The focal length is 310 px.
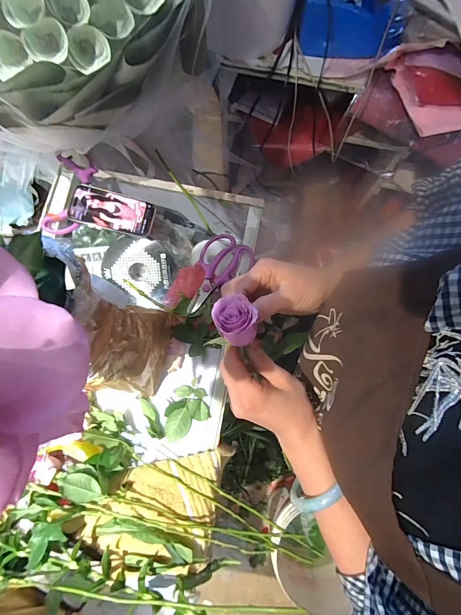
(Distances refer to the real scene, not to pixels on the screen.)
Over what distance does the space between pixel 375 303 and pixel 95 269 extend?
565 millimetres

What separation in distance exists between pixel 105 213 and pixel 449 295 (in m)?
0.564

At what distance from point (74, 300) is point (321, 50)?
801 mm

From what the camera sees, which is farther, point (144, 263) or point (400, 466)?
point (144, 263)

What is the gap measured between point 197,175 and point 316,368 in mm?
1068

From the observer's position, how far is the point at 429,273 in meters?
0.220

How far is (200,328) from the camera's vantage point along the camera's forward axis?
54.5 centimetres

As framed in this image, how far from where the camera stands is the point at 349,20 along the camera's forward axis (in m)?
0.671

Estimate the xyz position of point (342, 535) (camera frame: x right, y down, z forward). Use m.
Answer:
(0.108, 0.222, 0.290)

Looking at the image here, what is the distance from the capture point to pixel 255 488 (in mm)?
1178

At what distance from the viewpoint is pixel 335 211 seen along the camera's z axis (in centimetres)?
115.2

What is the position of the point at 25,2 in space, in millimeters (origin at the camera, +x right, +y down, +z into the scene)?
(-230, -340, 377)

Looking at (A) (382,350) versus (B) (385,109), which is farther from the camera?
(B) (385,109)

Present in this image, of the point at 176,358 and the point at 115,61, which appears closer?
the point at 115,61

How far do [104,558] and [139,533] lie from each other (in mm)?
61

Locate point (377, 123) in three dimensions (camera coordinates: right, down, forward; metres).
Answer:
(0.340, -0.416, 0.741)

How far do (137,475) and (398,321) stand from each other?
1.522 ft

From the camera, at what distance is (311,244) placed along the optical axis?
1239mm

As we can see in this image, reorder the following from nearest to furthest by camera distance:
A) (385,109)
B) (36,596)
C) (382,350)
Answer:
(382,350)
(36,596)
(385,109)

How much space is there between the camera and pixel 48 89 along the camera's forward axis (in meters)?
0.378

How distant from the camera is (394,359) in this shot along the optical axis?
0.745 feet

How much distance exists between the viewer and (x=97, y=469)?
46.2 cm

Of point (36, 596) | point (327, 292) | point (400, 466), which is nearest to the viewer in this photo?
point (400, 466)
